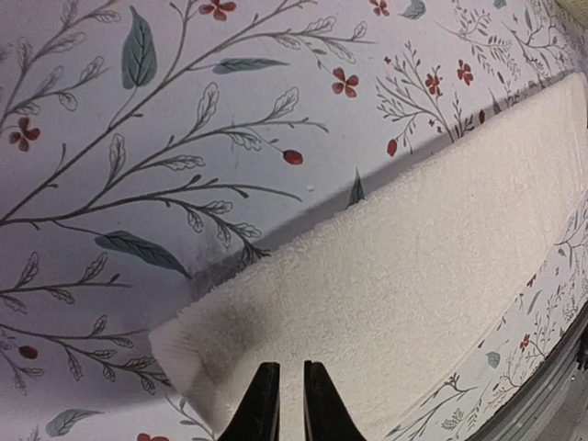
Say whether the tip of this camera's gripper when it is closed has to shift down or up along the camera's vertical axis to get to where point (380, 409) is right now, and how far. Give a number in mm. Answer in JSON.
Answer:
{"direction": "down", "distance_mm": 47}

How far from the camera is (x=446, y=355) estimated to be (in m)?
0.15

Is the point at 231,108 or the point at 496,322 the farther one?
the point at 496,322

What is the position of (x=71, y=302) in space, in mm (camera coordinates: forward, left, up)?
(89, 77, -30)

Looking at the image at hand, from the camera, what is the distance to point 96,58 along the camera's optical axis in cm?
8.8

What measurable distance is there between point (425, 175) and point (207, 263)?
0.345 feet

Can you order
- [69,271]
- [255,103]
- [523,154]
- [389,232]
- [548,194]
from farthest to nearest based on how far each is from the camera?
[548,194] > [523,154] > [389,232] > [255,103] > [69,271]

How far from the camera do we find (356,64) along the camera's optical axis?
127mm

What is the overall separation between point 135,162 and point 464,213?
0.16m

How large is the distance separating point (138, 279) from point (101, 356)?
35mm

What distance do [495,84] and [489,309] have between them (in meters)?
0.15

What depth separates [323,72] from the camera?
121 mm

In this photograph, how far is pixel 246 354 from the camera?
107mm

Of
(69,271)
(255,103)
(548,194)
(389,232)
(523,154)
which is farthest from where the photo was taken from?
(548,194)

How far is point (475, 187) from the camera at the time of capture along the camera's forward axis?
0.505 ft

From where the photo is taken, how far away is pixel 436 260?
144 mm

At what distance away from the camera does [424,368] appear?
0.479 feet

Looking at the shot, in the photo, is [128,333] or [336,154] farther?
[336,154]

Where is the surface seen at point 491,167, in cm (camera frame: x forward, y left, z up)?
(15.9, -11.9, 2.9)

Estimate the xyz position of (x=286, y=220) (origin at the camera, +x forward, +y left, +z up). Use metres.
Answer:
(0.118, 0.002, -0.002)

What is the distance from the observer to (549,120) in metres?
0.20

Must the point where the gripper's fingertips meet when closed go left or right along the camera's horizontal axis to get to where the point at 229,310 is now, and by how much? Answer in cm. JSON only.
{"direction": "left", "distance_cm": 2.2}

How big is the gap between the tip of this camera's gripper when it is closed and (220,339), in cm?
2.8

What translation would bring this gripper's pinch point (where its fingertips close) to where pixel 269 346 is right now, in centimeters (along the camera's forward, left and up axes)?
(1.7, 0.8, 0.3)

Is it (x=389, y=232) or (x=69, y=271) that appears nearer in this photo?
(x=69, y=271)

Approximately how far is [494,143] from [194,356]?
0.635ft

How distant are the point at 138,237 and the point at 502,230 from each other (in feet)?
0.66
